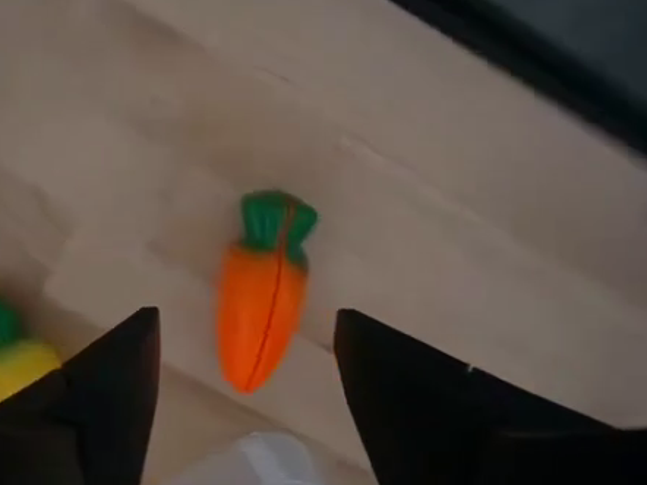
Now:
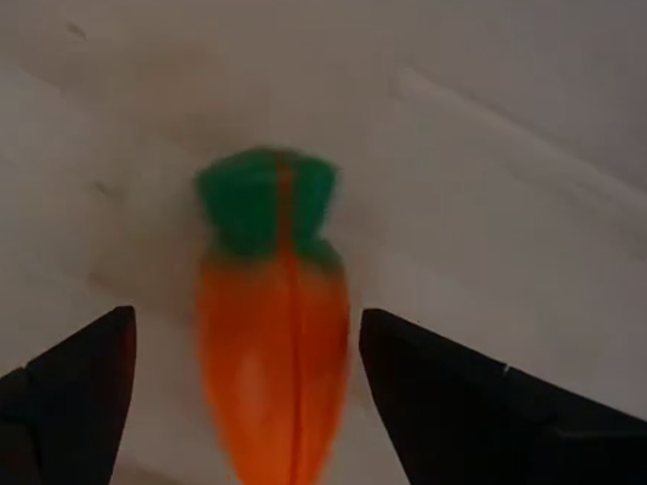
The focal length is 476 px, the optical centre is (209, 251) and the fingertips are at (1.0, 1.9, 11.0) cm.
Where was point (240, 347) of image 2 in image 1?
[242, 303]
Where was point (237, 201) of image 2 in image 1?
[259, 220]
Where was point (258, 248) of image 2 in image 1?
[264, 247]
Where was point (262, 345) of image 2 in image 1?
[254, 303]
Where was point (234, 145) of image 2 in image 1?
[247, 178]
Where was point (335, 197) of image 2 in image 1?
[315, 228]
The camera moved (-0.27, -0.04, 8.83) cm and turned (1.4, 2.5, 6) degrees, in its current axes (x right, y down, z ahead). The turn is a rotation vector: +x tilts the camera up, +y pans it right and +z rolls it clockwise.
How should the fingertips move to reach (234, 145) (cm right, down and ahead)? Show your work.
In image 1: (247, 178)
Lens distortion: small
Corrected for the turn = (247, 178) rotated by (-1.4, -2.5, -6) degrees = (219, 188)
Disparity in y = 188 - 145 = 43 px
Pixels from centre = 188 - 251 = -63 px
Depth = (focal length · move down - pixels from centre · move ahead) / disparity = (476 · (-0.04) - (-63) · 8.83) / 43 = (-19.04 - (-556.29)) / 43 = 537.25 / 43 = 12.5 cm
Right of the camera = (x - centre x) · depth / focal length = (234 - 209) · 12.5 / 476 = 0.7 cm
Down from the camera = (y - centre y) · depth / focal length = (145 - 251) · 12.5 / 476 = -2.8 cm
Offset = (right, down, depth) - fingertips = (0.7, -2.8, 12.5) - (1.0, 1.9, 11.0) = (-0.3, -4.7, 1.5) cm
Between the fingers? no
